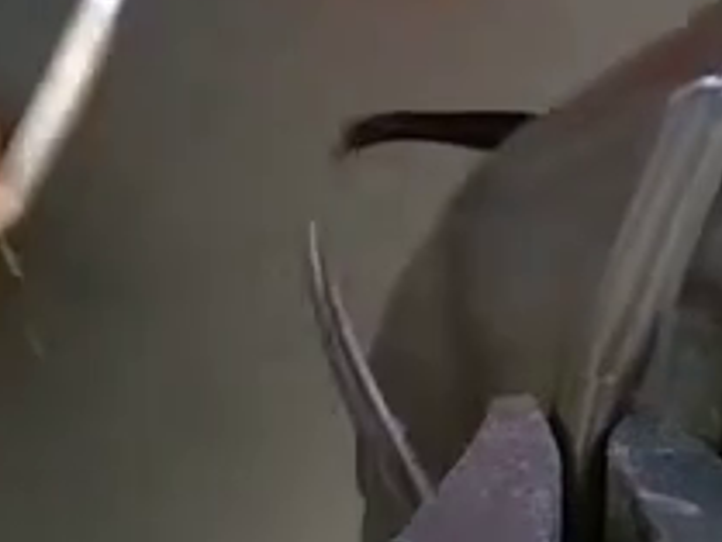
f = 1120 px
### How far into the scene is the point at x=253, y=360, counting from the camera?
Roughly 12.8 in

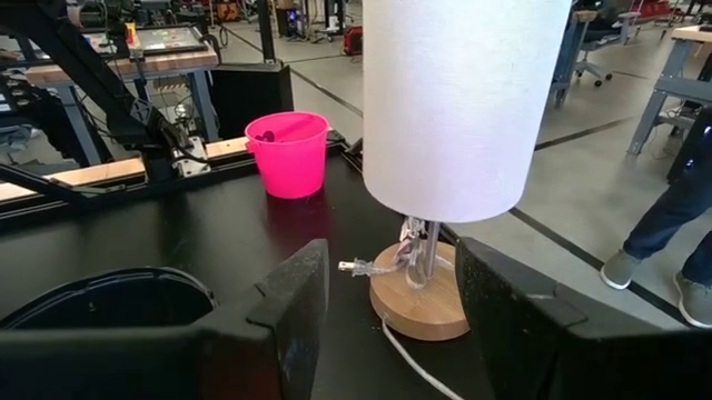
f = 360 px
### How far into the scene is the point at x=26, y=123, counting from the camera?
Roughly 66.0 in

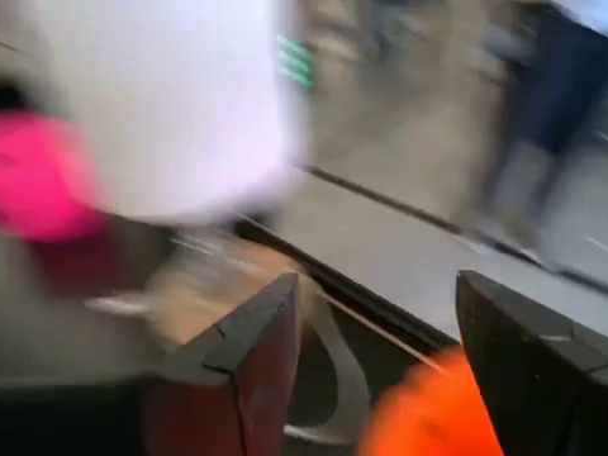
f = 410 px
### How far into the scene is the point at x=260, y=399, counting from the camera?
Roughly 2.9 in

